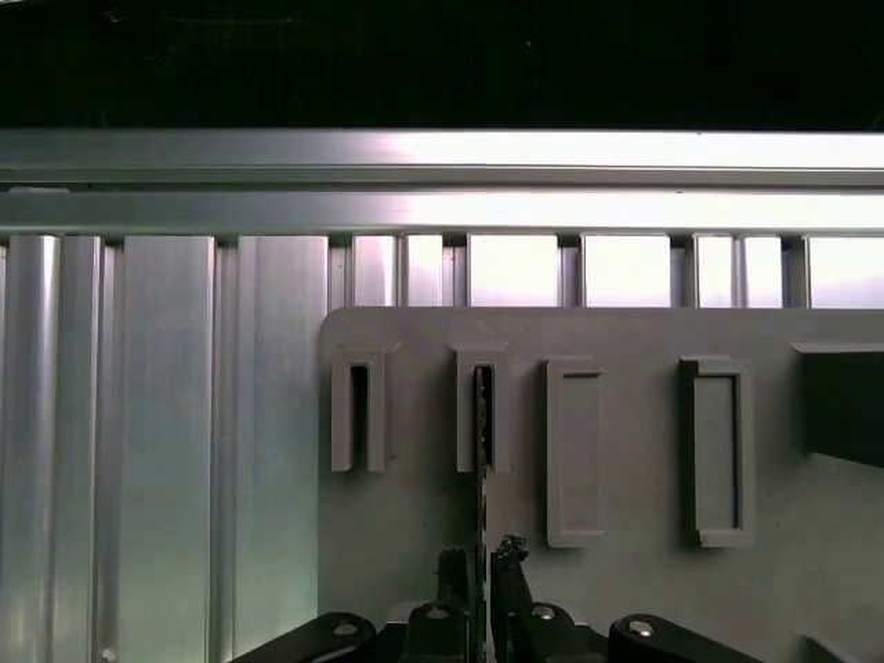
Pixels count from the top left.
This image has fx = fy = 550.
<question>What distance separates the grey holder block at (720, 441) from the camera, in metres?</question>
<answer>0.172 m</answer>
